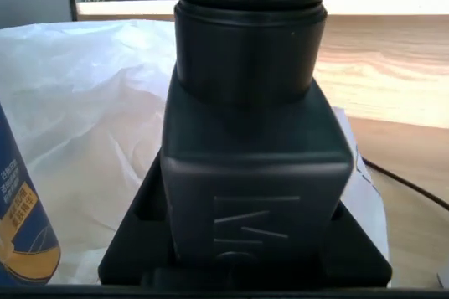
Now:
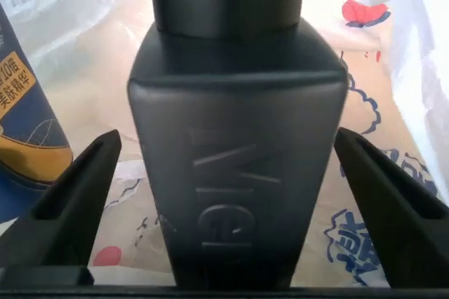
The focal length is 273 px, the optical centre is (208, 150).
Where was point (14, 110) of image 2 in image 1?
[22, 228]
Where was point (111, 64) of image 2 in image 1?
[93, 165]
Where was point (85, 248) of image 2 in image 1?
on the gripper
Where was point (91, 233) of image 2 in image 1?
on the gripper
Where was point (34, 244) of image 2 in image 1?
on the gripper
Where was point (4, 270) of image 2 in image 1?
on the gripper
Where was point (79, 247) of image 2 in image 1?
on the gripper
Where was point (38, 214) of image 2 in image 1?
on the gripper
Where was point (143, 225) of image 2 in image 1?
out of view
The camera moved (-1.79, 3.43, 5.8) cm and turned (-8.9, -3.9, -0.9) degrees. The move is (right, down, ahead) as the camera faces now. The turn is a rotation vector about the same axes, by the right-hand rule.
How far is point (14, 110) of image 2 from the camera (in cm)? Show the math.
In image 1: (22, 228)
Lens distortion: small
With the camera's turn undone = (22, 228) rotated by (8.9, 3.9, 0.9) degrees = (52, 179)
Shift in y = 179 - 110 = 69 px
Pixels from centre = 179 - 150 = 29 px
Depth = (focal length × move down - pixels from centre × move ahead) / shift = (273 × 3.43 - 29 × 5.8) / 69 = (936.39 - 168.2) / 69 = 768.19 / 69 = 11.1 cm
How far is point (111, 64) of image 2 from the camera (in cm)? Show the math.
In image 1: (93, 165)
Lens distortion: small
With the camera's turn undone = (93, 165) rotated by (8.9, 3.9, 0.9) degrees = (114, 121)
Shift in y = 121 - 64 = 57 px
Pixels from centre = 121 - 150 = -29 px
Depth = (focal length × move down - pixels from centre × move ahead) / shift = (273 × 3.43 - (-29) × 5.8) / 57 = (936.39 - (-168.2)) / 57 = 1104.59 / 57 = 19.4 cm
